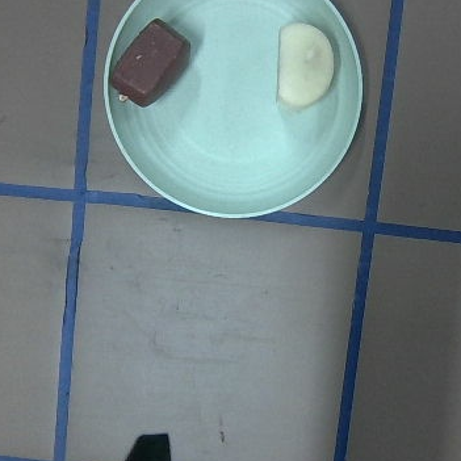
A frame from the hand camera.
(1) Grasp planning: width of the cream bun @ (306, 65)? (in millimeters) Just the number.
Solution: 43
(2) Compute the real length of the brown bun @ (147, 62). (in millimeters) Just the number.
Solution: 63
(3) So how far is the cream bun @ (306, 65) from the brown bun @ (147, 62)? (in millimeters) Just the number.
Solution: 118
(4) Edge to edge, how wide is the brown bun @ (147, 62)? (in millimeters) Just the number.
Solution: 39
